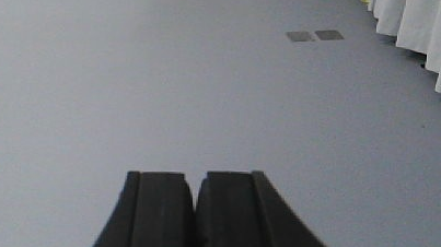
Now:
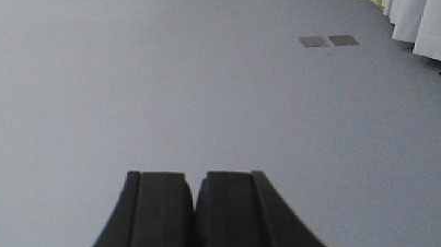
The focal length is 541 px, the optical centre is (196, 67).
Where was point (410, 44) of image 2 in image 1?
[393, 37]
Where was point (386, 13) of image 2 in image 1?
[371, 9]
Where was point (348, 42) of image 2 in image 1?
[334, 36]
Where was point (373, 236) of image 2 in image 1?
[354, 216]
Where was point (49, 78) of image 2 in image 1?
[43, 73]
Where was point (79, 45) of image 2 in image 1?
[71, 41]
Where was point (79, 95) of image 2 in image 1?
[72, 89]
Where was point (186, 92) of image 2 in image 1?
[176, 85]
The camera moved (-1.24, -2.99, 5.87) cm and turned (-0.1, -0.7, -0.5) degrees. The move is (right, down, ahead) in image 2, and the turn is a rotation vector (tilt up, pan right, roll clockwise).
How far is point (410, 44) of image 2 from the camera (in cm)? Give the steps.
Match in image 1: (393, 37)
Lens distortion: small
Without the rotation = (393, 37) rotated by (0.1, 0.7, 0.5) degrees = (401, 38)
Parallax in x = 401 - 410 = -9 px, too small to triangulate
Depth ≈ 235.5 cm
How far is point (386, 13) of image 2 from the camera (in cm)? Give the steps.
Match in image 1: (371, 9)
Lens distortion: small
Without the rotation = (371, 9) rotated by (0.1, 0.7, 0.5) degrees = (379, 9)
Parallax in x = 379 - 386 = -7 px, too small to triangulate
Depth ≈ 256.0 cm
